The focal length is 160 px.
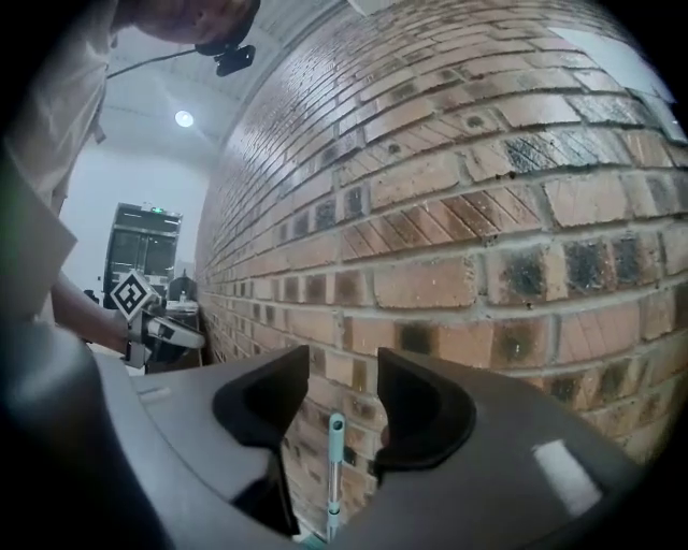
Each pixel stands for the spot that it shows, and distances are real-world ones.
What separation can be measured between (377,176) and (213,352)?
55.75 inches

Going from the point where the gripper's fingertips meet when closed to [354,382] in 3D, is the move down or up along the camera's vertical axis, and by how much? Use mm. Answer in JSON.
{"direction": "down", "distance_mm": 106}

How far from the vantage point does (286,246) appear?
332 millimetres

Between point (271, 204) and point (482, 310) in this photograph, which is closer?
point (482, 310)

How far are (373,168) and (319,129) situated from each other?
227mm

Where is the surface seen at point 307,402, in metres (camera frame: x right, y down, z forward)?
(-0.070, 0.253, 0.256)

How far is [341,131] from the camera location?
26.1cm

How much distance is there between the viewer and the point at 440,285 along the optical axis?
15.1cm

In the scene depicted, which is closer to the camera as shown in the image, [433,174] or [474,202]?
[474,202]

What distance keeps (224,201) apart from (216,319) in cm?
81.9

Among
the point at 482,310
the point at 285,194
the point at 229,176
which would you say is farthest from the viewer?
the point at 229,176

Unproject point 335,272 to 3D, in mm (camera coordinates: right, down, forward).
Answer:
(-13, 3, 239)

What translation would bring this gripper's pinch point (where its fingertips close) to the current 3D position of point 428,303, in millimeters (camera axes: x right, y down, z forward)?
(94, -18, 50)

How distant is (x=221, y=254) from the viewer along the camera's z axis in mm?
772

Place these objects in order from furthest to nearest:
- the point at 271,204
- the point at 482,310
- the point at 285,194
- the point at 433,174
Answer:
the point at 271,204 → the point at 285,194 → the point at 433,174 → the point at 482,310

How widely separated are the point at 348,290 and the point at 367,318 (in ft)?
0.150

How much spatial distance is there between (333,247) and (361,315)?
0.109 m

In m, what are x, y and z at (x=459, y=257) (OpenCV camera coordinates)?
(0.114, -0.013, 0.141)

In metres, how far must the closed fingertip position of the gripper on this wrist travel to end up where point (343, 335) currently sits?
0.120

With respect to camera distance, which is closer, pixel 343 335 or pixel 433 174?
pixel 433 174

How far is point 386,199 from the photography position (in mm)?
196

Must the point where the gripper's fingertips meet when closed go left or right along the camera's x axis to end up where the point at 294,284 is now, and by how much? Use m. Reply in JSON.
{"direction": "left", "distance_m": 0.090}

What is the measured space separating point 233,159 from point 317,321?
5.199 ft

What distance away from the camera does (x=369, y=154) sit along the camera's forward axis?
0.711 feet

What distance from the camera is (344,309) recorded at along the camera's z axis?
0.223 m

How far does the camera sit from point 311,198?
29.4 centimetres

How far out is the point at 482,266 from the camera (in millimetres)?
127
